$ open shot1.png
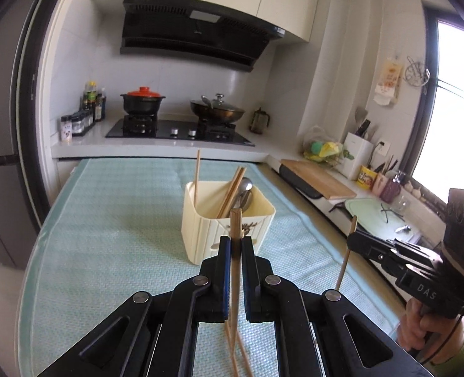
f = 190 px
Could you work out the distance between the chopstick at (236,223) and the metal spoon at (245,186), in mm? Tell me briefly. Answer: Just about 310 mm.
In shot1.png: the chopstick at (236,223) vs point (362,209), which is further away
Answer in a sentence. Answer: Point (362,209) is deeper.
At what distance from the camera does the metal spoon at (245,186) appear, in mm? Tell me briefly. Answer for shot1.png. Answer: Looks like 440 mm.
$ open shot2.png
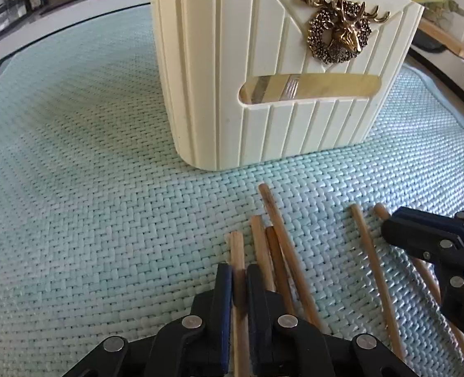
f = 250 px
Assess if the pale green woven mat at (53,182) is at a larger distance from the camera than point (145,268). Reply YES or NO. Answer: YES.
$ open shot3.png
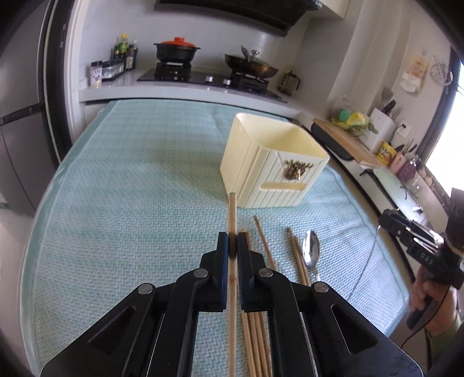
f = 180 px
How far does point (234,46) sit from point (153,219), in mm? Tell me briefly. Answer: Somewhere around 1237 mm.
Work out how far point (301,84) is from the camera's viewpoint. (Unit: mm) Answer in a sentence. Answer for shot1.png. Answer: The camera is 997 mm from point (301,84).
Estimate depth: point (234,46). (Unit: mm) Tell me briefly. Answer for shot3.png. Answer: 917 mm from the camera.
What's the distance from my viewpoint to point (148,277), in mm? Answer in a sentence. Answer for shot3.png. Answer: That's 191 mm.
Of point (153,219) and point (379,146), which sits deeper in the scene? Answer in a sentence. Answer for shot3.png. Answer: Point (379,146) is further away.
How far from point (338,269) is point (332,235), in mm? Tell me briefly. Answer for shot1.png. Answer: Around 156 mm.
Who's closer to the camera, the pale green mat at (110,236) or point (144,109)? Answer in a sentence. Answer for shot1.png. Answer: The pale green mat at (110,236) is closer to the camera.
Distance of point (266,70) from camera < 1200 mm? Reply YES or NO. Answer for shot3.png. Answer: YES.
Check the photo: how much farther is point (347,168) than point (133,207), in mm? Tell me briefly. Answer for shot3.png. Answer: by 300 mm
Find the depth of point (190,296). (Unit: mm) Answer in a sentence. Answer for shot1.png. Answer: I'd say 67 mm.
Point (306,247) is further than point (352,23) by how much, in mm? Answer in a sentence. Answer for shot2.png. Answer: It's 42 mm deeper.
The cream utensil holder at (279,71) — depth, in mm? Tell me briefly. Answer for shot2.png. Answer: Roughly 112 mm.
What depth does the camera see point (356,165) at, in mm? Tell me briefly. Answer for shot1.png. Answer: 916 mm or so.
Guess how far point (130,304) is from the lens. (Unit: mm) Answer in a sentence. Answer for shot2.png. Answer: Its depth is about 113 mm.
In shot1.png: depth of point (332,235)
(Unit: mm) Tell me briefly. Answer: 559 mm.
